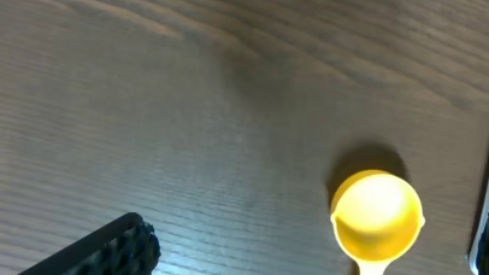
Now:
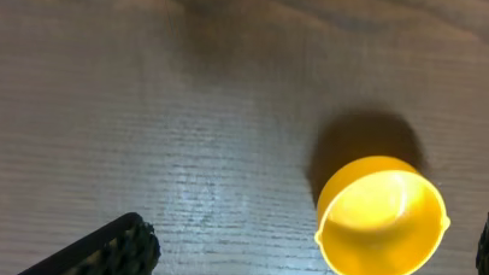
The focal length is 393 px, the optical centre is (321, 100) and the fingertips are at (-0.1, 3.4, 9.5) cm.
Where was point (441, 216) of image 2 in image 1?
[418, 216]
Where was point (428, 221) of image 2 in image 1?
[409, 221]
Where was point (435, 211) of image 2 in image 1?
[414, 211]
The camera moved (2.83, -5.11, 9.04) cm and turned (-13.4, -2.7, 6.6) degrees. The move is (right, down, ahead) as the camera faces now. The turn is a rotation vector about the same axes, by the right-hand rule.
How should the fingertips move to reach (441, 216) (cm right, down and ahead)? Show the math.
In image 1: (418, 216)
Lens distortion: small
Corrected for the turn = (418, 216) rotated by (13.4, 2.7, -6.6) degrees = (441, 109)
Shift in y = 109 - 216 = -107 px
Pixels from centre = 109 - 100 = 9 px
Depth = (focal length * move down - pixels from centre * move ahead) / shift = (393 * (-5.11) - 9 * 9.04) / (-107) = (-2008.23 - 81.36) / (-107) = -2089.59 / (-107) = 19.5 cm
Right of the camera = (x - centre x) * depth / focal length = (441 - 321) * 19.5 / 393 = 6.0 cm
Down from the camera = (y - centre y) * depth / focal length = (216 - 100) * 19.5 / 393 = 5.8 cm
Offset = (right, down, depth) - fingertips = (6.0, 5.8, 19.5) - (-0.1, 3.4, 9.5) = (6.1, 2.4, 10.0) cm
If I closed now, would that point be between the fingertips? no
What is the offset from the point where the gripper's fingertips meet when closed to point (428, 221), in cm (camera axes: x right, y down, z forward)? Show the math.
In image 1: (409, 221)
Lens distortion: small
Corrected for the turn = (409, 221) rotated by (13.4, 2.7, -6.6) degrees = (433, 115)
Shift in y = 115 - 221 = -106 px
Pixels from centre = 115 - 100 = 15 px
Depth = (focal length * move down - pixels from centre * move ahead) / shift = (393 * (-5.11) - 15 * 9.04) / (-106) = (-2008.23 - 135.6) / (-106) = -2143.83 / (-106) = 20.2 cm
Right of the camera = (x - centre x) * depth / focal length = (428 - 321) * 20.2 / 393 = 5.5 cm
Down from the camera = (y - centre y) * depth / focal length = (221 - 100) * 20.2 / 393 = 6.2 cm
Offset = (right, down, depth) - fingertips = (5.5, 6.2, 20.2) - (-0.1, 3.4, 9.5) = (5.6, 2.8, 10.7) cm
If I closed now, would that point be between the fingertips? no
